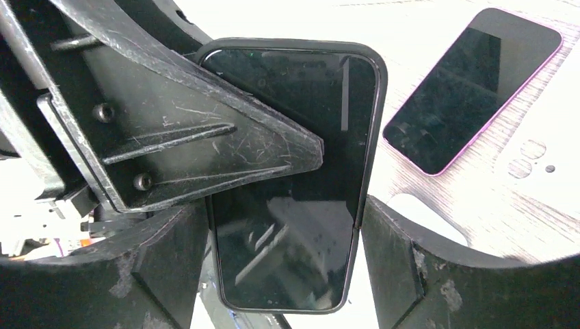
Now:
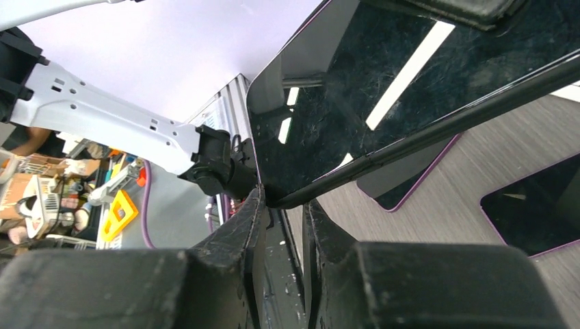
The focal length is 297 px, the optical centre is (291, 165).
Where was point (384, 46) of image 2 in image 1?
moved
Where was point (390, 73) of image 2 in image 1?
moved
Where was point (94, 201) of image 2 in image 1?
hidden
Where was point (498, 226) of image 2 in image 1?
[406, 152]
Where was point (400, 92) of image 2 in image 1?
moved
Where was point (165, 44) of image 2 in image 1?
hidden
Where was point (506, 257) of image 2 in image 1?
on the gripper
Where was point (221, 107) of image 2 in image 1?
hidden
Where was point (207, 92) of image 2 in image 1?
hidden
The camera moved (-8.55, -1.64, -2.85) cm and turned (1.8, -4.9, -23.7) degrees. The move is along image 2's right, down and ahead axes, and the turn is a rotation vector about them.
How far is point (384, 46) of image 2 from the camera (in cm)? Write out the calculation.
Match in image 1: it moved, so can't triangulate
Estimated depth ≈ 10.5 cm
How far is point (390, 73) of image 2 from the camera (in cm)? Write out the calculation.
Match in image 1: it moved, so can't triangulate
Estimated depth ≈ 10.2 cm
